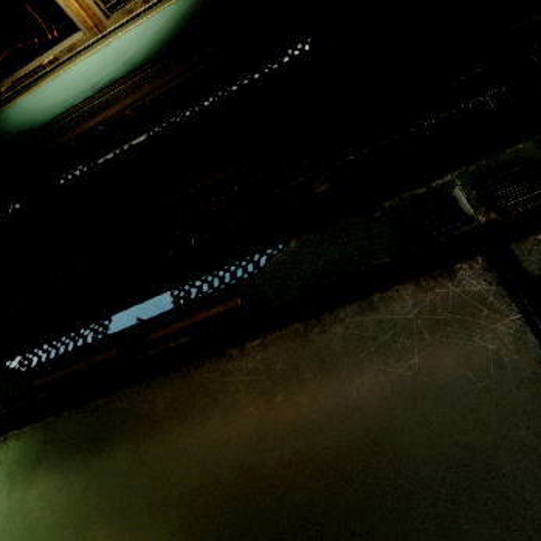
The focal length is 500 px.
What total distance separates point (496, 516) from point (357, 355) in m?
0.68

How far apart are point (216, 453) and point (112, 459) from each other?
22.3 inches

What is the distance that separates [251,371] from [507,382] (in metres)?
1.01

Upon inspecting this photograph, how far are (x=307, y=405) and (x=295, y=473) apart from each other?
0.26 m

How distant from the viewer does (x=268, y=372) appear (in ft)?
7.46

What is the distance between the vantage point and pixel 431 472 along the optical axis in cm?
184

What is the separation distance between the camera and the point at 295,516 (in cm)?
196

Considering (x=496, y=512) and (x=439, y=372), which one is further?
(x=439, y=372)

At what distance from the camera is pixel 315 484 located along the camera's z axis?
1.98m

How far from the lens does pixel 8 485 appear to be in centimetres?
259

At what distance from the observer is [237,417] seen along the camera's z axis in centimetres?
224

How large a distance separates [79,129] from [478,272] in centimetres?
282

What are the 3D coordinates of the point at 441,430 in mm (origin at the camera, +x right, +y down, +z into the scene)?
(582, 542, 1890)

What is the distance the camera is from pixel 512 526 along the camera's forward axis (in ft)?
5.55

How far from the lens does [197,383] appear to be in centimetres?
240

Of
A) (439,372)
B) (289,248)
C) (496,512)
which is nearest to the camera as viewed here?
(496,512)

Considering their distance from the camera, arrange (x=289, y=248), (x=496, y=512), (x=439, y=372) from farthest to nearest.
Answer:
(x=289, y=248), (x=439, y=372), (x=496, y=512)

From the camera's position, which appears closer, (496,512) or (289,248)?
(496,512)

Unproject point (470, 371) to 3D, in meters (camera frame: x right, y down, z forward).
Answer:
(0.71, 0.35, 1.94)

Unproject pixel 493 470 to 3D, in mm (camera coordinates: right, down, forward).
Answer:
(705, 627, 1774)

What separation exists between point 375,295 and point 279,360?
51cm

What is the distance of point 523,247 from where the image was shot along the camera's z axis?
2.07 meters

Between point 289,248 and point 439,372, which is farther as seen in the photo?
point 289,248
